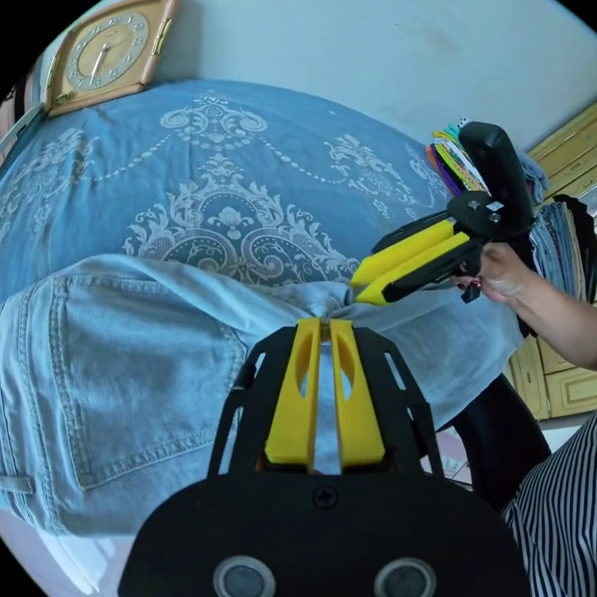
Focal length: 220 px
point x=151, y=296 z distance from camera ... 22.4 cm.
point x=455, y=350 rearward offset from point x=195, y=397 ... 15.1 cm.
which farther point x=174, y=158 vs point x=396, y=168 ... Point x=396, y=168.
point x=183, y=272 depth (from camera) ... 24.0 cm.
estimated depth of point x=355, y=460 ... 5.4 cm.
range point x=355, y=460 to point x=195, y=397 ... 21.3 cm.
